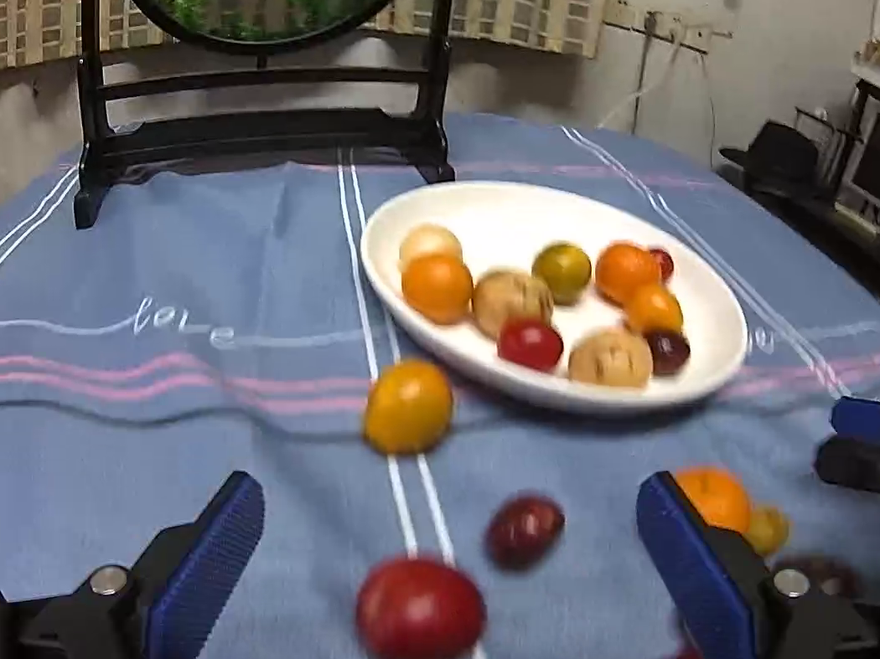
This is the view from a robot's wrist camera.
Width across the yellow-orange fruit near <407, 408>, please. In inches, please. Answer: roughly 1.5 in
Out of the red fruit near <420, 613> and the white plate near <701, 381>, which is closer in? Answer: the red fruit
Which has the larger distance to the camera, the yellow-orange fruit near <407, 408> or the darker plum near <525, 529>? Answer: the yellow-orange fruit
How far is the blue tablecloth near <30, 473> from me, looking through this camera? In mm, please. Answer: roughly 172 mm
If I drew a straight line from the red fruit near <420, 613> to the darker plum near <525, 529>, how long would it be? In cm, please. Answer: roughly 5.7 cm
